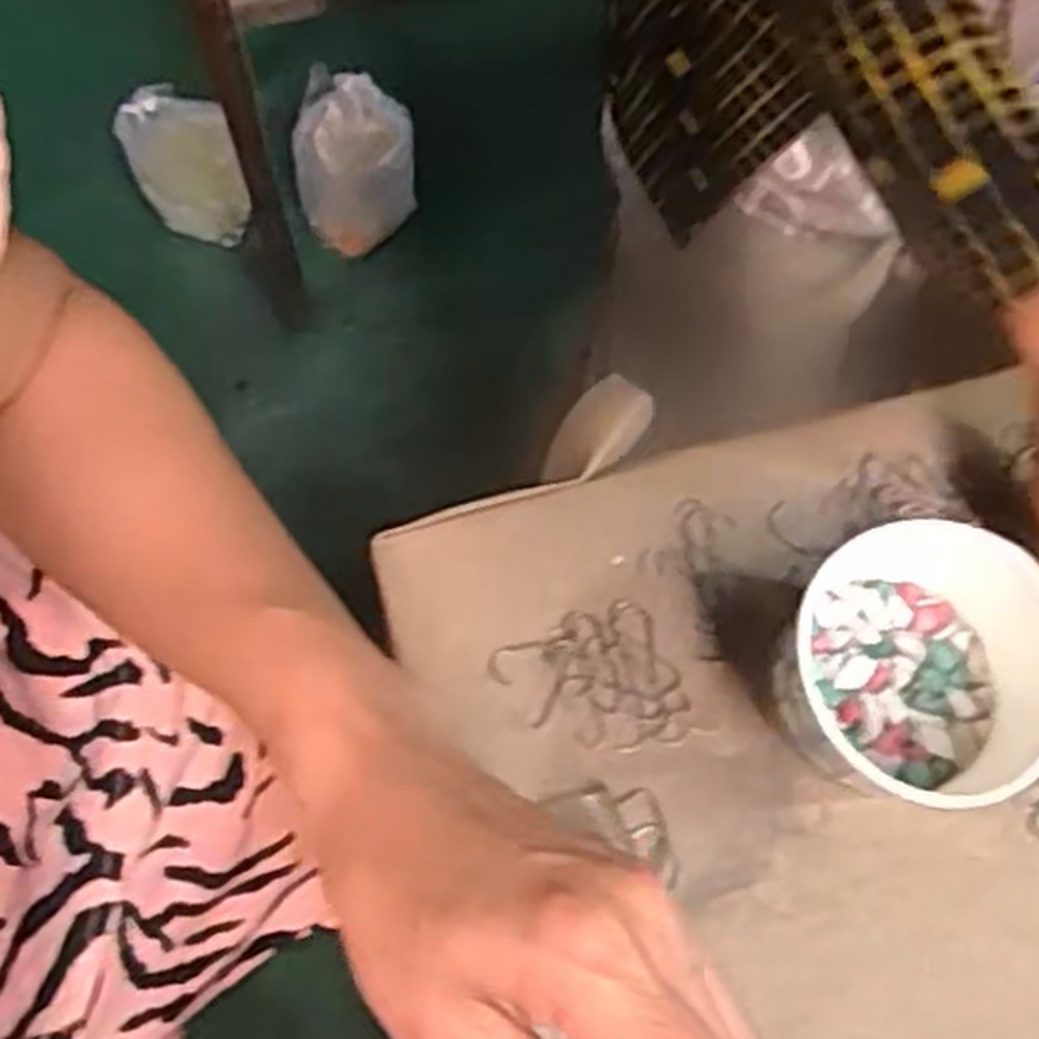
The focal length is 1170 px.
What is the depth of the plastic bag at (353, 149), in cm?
135.4
